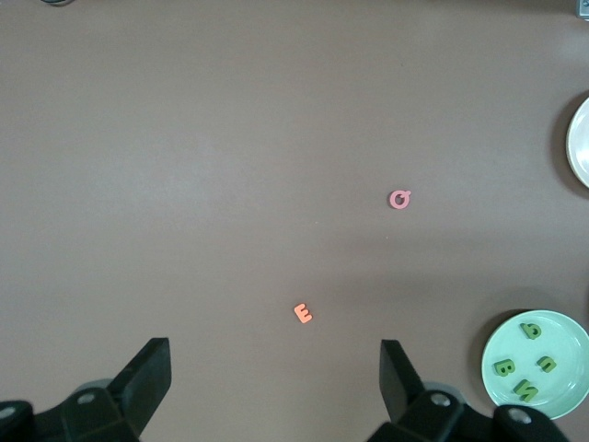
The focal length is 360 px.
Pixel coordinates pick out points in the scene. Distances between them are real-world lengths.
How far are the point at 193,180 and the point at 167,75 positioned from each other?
0.185 meters

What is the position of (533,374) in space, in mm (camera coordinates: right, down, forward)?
(426, 270, 638)

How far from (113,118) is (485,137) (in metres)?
0.648

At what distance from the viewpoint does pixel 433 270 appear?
2.072 feet

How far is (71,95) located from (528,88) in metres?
0.794

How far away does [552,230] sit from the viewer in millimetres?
629

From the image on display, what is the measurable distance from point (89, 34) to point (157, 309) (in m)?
0.490

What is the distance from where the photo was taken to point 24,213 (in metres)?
0.621

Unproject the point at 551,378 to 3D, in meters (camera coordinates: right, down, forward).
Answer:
(0.459, 0.278, 0.638)

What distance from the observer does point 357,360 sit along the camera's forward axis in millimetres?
640

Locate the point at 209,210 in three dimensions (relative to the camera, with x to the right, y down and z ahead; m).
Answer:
(-0.154, -0.025, 0.623)

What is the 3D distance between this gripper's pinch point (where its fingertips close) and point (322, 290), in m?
0.474

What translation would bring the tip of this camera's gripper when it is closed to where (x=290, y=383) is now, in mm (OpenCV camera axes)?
(-2, 224, 477)

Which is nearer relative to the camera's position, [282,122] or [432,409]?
[432,409]

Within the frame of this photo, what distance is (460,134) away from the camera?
0.619 metres

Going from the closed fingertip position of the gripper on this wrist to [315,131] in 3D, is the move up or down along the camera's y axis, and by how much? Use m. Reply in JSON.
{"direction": "up", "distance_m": 0.224}

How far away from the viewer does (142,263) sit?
0.627 meters

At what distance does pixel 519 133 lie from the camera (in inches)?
24.40

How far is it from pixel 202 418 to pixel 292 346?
211mm

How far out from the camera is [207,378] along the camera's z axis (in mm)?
640

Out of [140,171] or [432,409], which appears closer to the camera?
[432,409]

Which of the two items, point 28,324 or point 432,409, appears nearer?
point 432,409

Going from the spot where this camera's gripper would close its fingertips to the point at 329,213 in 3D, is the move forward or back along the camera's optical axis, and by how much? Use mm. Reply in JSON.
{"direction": "forward", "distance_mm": 461}

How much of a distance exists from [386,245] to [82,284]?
542mm

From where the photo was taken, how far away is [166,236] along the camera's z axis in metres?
0.625
